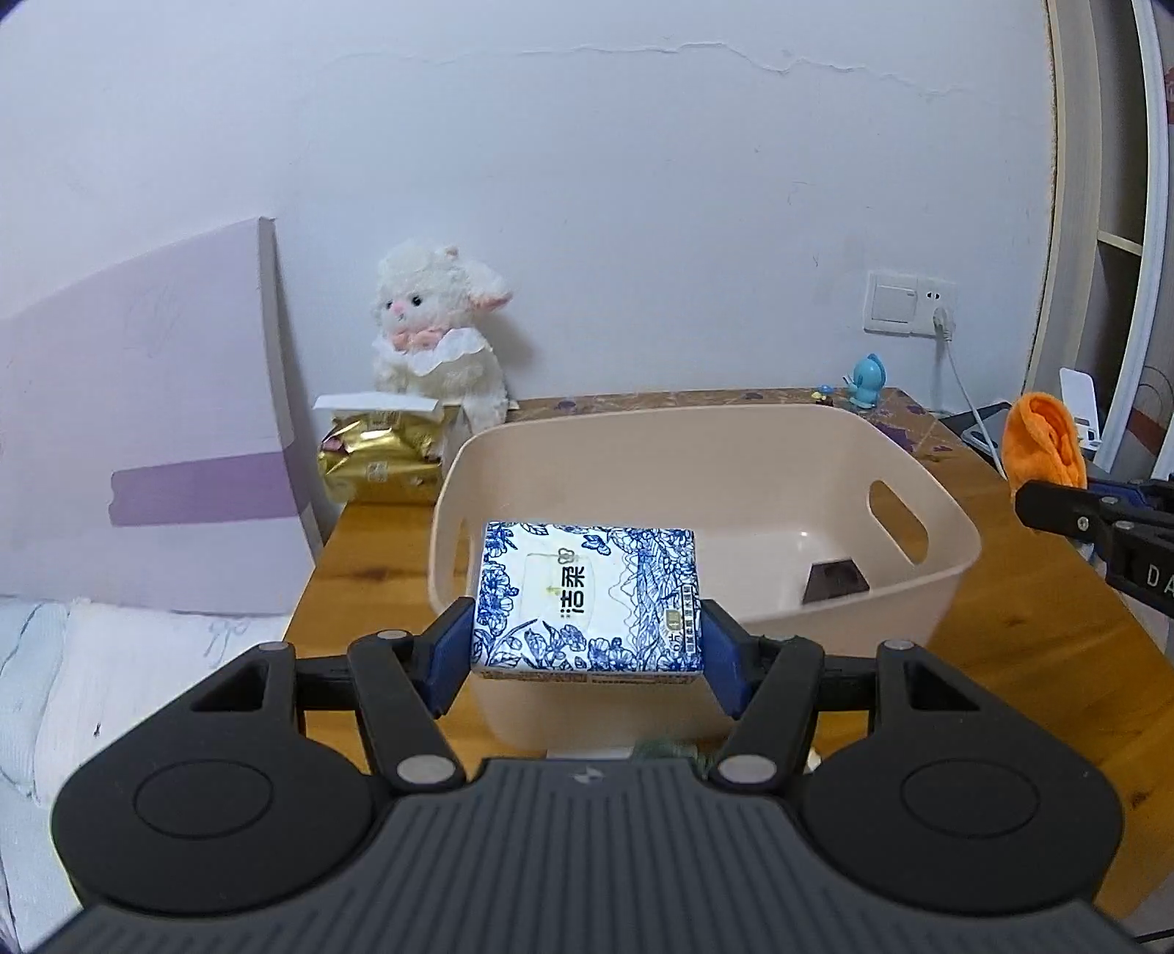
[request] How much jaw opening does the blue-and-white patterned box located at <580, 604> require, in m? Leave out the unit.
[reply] 0.061
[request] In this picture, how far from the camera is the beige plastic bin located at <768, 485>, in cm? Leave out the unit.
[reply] 43.3
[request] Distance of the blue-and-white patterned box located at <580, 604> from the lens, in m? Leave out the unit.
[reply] 0.147
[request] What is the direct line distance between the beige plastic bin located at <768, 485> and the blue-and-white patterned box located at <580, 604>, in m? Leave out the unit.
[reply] 0.324
